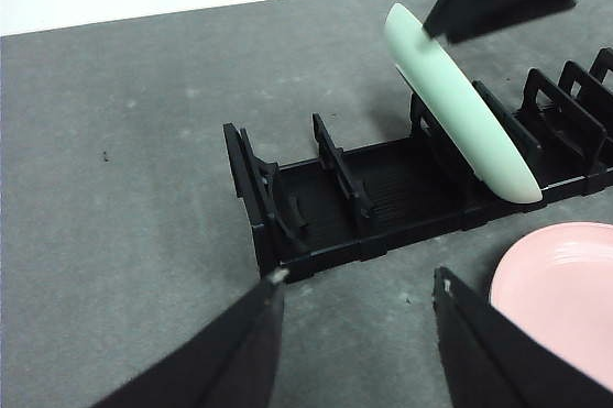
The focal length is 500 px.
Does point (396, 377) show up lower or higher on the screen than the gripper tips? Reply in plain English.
Point (396, 377) is lower in the photo.
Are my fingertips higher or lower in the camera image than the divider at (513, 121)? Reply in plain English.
The fingertips are lower in the camera image.
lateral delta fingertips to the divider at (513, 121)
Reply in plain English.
The lateral move that lines the hand up with the divider at (513, 121) is 13.3 cm right.
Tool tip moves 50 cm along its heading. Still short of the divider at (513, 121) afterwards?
no
